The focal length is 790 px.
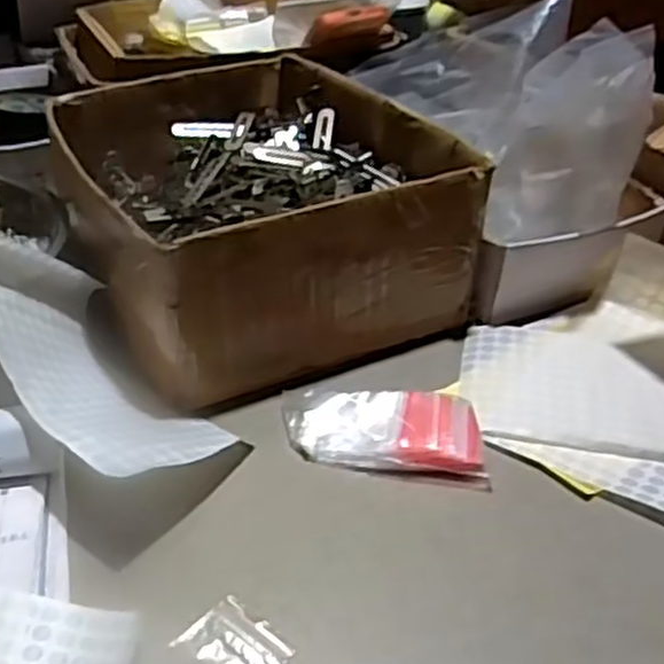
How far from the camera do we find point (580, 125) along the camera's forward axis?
23.94 inches

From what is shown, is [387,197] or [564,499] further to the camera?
[387,197]

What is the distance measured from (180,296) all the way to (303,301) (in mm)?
94

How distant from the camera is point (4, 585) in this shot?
1.283ft

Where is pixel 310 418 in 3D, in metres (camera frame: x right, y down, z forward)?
(-0.017, 0.058, 0.523)

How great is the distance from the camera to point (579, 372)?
22.82 inches

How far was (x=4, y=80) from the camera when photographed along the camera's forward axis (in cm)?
90.5

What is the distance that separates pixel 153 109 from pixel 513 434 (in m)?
0.430

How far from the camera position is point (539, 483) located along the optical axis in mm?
496

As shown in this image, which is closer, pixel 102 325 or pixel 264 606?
pixel 264 606

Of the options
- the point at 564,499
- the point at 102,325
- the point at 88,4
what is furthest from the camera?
the point at 88,4

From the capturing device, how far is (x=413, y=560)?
1.460 feet

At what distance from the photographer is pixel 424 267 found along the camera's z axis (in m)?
0.583

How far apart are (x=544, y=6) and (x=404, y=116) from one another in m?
0.135

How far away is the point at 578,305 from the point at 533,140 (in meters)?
0.132

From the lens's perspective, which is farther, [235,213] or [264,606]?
[235,213]

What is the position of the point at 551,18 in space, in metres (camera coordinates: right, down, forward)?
(0.162, -0.239, 0.683)

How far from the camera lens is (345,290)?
55.6cm

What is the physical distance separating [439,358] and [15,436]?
314 millimetres

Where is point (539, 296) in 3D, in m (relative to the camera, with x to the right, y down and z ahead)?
(0.151, -0.023, 0.640)

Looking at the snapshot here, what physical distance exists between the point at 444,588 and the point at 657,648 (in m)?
0.103

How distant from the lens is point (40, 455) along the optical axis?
452 millimetres

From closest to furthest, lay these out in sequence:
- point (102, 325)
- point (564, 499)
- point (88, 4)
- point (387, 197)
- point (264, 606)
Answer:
point (264, 606) < point (564, 499) < point (387, 197) < point (102, 325) < point (88, 4)
